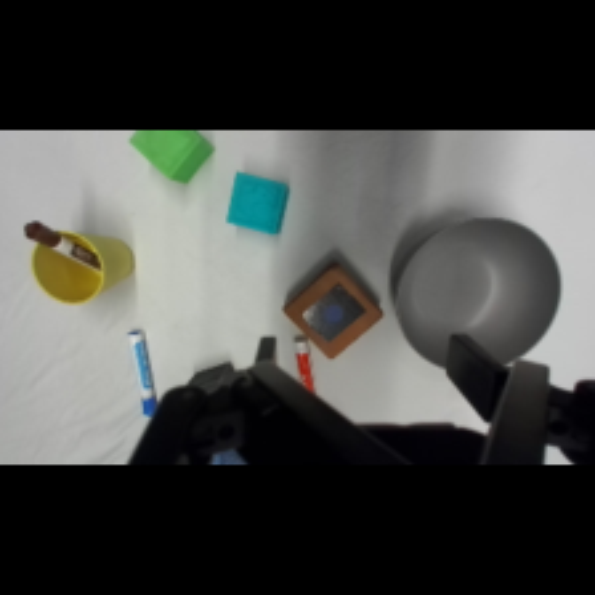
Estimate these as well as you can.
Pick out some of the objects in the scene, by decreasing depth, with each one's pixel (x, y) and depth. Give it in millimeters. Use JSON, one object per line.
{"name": "blue marker", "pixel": [136, 338], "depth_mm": 432}
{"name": "red marker", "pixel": [304, 357], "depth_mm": 426}
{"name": "gray bowl", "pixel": [495, 282], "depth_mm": 406}
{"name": "yellow cup", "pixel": [65, 280], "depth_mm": 379}
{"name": "brown square box", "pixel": [330, 277], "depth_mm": 377}
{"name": "teal block", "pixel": [256, 203], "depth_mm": 351}
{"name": "green block", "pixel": [176, 155], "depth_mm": 341}
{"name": "brown marker", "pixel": [38, 232], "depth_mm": 311}

